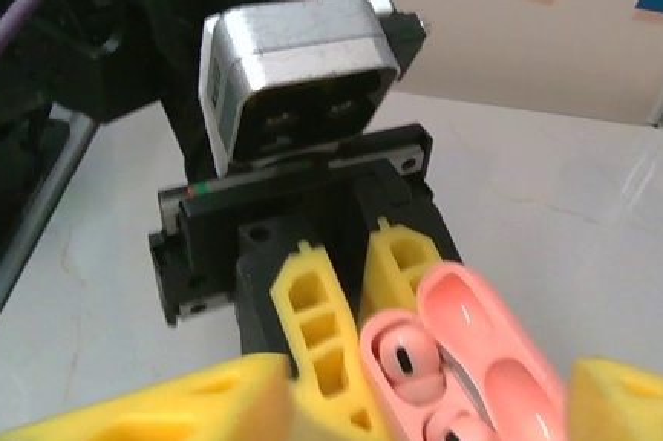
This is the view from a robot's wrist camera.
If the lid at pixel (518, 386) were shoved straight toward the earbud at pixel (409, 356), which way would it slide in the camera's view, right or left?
left

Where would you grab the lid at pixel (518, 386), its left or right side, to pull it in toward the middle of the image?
left

